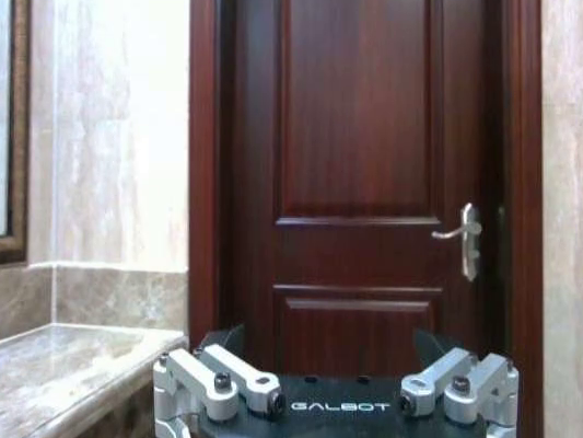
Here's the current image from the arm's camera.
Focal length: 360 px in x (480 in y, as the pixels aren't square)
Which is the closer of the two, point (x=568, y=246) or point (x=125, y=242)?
point (x=568, y=246)
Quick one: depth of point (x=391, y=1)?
around 96.0 cm
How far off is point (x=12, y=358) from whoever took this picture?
around 72.4 cm
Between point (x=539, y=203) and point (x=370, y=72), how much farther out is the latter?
around 19.7 cm
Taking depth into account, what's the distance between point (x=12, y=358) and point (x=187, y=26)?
around 71.4 cm
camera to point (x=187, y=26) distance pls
around 100.4 cm
